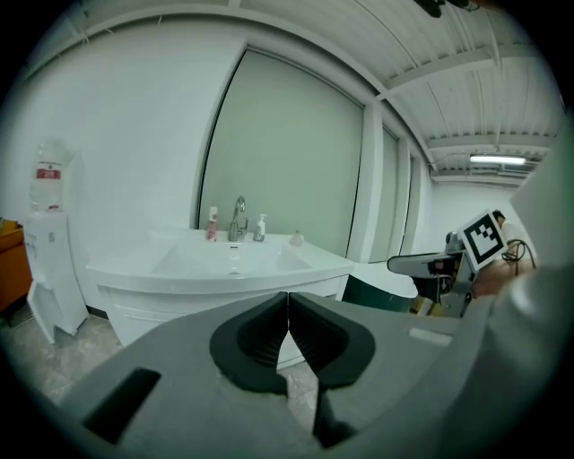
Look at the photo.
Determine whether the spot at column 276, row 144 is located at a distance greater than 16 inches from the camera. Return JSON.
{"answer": true}
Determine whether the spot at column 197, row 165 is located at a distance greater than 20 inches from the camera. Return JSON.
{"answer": true}
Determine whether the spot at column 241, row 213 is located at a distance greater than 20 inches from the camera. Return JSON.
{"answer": true}
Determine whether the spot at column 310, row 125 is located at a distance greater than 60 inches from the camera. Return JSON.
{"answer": false}
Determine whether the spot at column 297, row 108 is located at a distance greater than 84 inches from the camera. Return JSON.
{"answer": false}
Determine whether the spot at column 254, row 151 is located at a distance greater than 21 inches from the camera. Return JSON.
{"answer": true}
